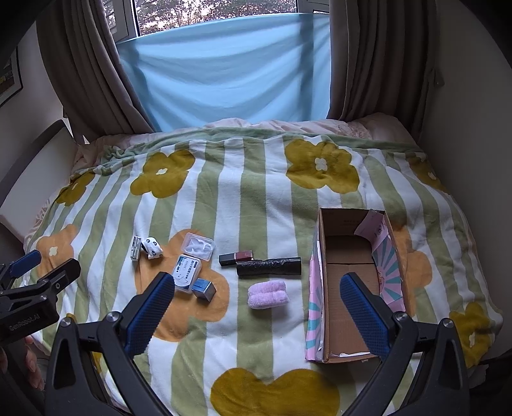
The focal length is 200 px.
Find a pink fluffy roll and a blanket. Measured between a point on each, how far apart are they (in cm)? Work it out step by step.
Pink fluffy roll: at (268, 294), depth ~ 36.3 cm
Blanket: at (242, 198), depth ~ 52.5 cm
Gap across the image ~ 20.7 cm
Depth gap = 52.5 - 36.3 = 16.2 cm
Distance = sqrt(gap across the image**2 + depth gap**2) = sqrt(20.7**2 + 16.2**2) = 26.3 cm
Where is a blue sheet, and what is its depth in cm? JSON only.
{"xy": [223, 67], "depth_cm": 71.8}
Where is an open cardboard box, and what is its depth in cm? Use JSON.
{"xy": [340, 315], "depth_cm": 35.1}
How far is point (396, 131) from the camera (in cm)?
66.6
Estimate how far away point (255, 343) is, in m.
0.34
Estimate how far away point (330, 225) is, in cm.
44.8
